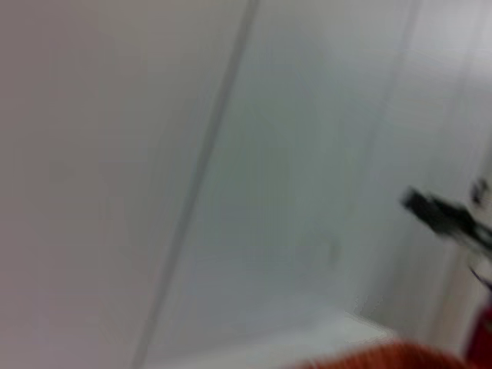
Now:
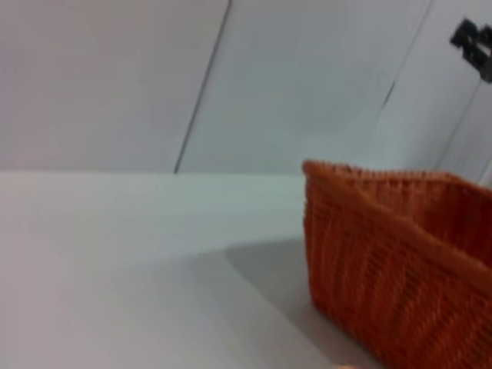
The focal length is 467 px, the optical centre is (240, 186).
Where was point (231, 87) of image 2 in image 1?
[194, 282]
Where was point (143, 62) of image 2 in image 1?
[107, 279]
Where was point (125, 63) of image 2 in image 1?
[90, 284]
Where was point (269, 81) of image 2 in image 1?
[229, 269]
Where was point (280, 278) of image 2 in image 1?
out of view
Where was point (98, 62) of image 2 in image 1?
[63, 289]
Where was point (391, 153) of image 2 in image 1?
[353, 309]
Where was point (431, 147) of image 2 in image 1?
[389, 296]
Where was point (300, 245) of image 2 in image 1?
out of view
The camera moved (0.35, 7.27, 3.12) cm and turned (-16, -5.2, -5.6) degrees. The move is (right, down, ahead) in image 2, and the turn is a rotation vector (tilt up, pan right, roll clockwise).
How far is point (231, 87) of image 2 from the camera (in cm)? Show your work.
Same point in image 1: (194, 282)
Lens distortion: small
With the camera's turn undone = (194, 282) rotated by (16, 5.2, 5.6) degrees = (235, 147)
Parallax in y = 147 - 87 = 60 px
Pixels from centre = 147 - 186 = -39 px
Depth = (focal length × move down - pixels from centre × move ahead) / parallax = (467 × 7.27 - (-39) × 3.12) / 60 = (3395.09 - (-121.68)) / 60 = 3516.77 / 60 = 58.6 cm
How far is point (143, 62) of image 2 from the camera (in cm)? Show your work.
Same point in image 1: (107, 279)
Lens distortion: small
With the camera's turn undone = (107, 279) rotated by (16, 5.2, 5.6) degrees = (151, 136)
Parallax in y = 136 - 62 = 74 px
Pixels from centre = 136 - 186 = -50 px
Depth = (focal length × move down - pixels from centre × move ahead) / parallax = (467 × 7.27 - (-50) × 3.12) / 74 = (3395.09 - (-156)) / 74 = 3551.09 / 74 = 48.0 cm
